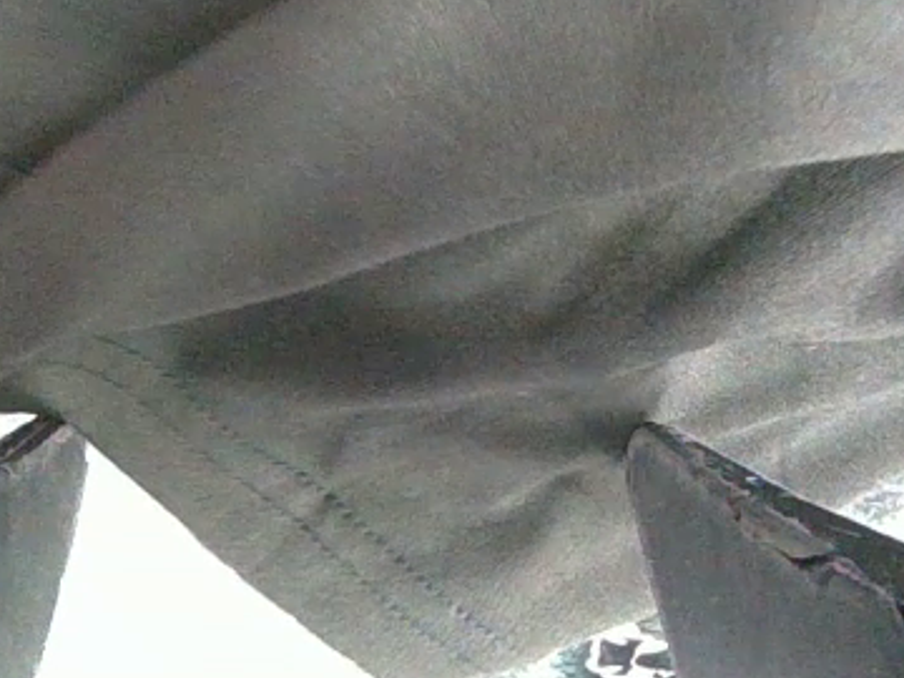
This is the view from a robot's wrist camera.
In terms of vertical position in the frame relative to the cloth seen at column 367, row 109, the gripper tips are further down.
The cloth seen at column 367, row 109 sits 6 centimeters from the gripper's fingertips.
